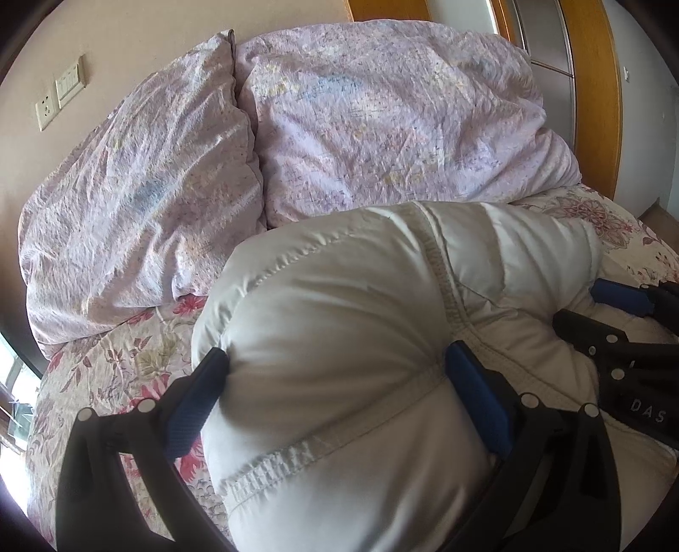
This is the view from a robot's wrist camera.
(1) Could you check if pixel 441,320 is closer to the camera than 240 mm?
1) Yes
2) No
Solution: 1) Yes
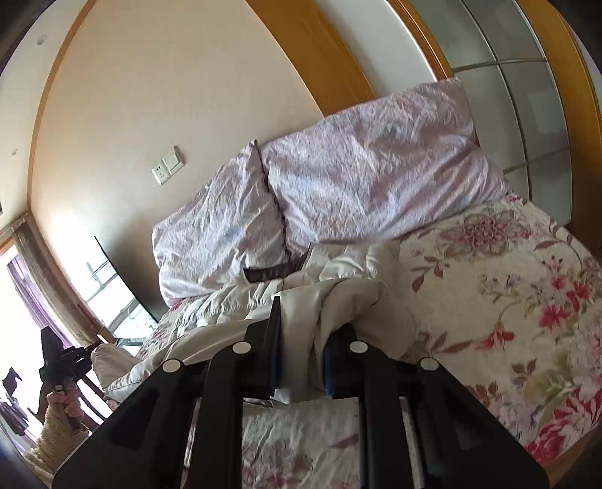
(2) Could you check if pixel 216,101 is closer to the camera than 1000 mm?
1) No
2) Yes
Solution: 2) Yes
